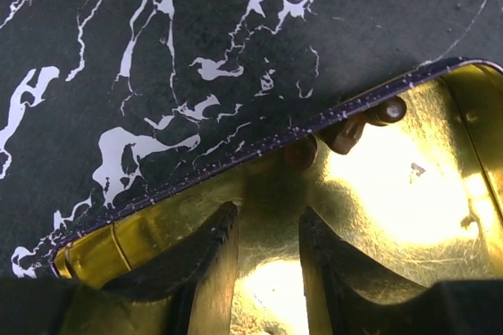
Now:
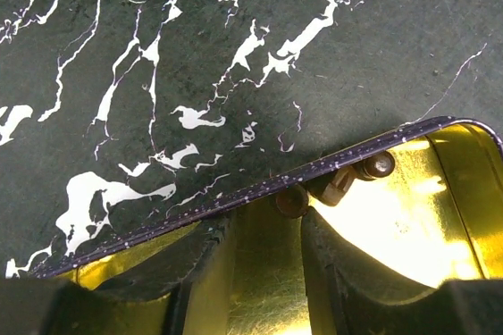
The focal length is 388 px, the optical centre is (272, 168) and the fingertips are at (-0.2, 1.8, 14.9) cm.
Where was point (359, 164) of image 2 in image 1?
[370, 111]
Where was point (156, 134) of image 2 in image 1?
[178, 87]
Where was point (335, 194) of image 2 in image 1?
[346, 142]
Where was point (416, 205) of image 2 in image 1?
[432, 148]
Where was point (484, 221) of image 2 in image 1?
[500, 159]
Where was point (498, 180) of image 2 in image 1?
out of view
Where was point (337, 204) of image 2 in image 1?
[348, 152]
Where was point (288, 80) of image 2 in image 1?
[304, 25]
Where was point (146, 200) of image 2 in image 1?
[173, 152]
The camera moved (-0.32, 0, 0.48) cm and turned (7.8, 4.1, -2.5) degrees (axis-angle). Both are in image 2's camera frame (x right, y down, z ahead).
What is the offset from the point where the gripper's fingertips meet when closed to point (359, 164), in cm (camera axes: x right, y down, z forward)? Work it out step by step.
In image 1: (370, 111)
Lens distortion: too large to triangulate
Depth by eye ~ 14.5 cm
Right of the camera = (x - centre x) * depth / focal length = (359 - 272) * 14.5 / 388 = 3.3 cm
Down from the camera = (y - centre y) * depth / focal length = (164 - 168) * 14.5 / 388 = -0.1 cm
From the fingertips = (right, down, depth) - fingertips = (3.3, -0.1, 14.5) - (-0.2, 1.8, 14.9) = (3.5, -1.9, -0.4) cm
Between the fingers? maybe
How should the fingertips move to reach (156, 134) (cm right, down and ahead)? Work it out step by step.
In image 1: (178, 87)
Lens distortion: small
With the camera's turn undone = (178, 87) rotated by (-7.8, -4.1, 2.5) degrees = (153, 135)
Parallax in x = 153 - 156 = -3 px, too small to triangulate
Depth by eye ~ 17.2 cm
Right of the camera = (x - centre x) * depth / focal length = (156 - 272) * 17.2 / 388 = -5.1 cm
Down from the camera = (y - centre y) * depth / focal length = (134 - 168) * 17.2 / 388 = -1.5 cm
From the fingertips = (right, down, depth) - fingertips = (-5.1, -1.5, 17.2) - (-0.2, 1.8, 14.9) = (-4.9, -3.3, 2.3) cm
Between the fingers? no
